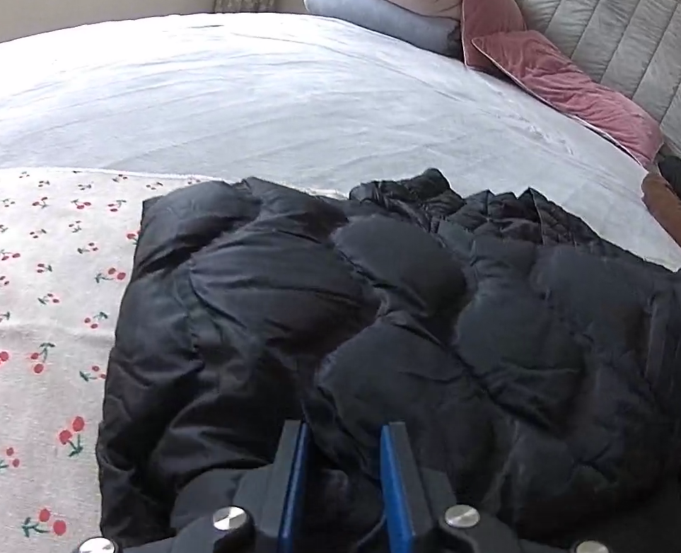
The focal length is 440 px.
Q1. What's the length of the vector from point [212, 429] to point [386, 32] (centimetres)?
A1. approx. 145.8cm

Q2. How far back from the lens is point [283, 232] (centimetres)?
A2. approx. 17.6cm

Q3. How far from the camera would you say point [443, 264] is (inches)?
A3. approx. 7.3in

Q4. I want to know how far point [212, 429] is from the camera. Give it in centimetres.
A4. approx. 11.2cm

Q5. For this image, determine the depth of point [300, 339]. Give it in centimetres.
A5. approx. 13.6cm

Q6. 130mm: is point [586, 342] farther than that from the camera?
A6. yes

